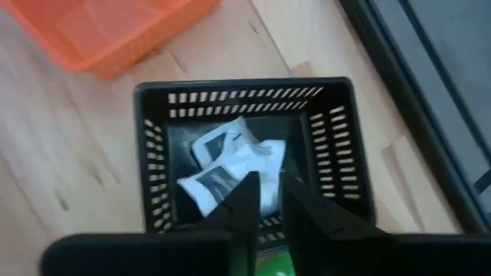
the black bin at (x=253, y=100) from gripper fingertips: 9.4 centimetres
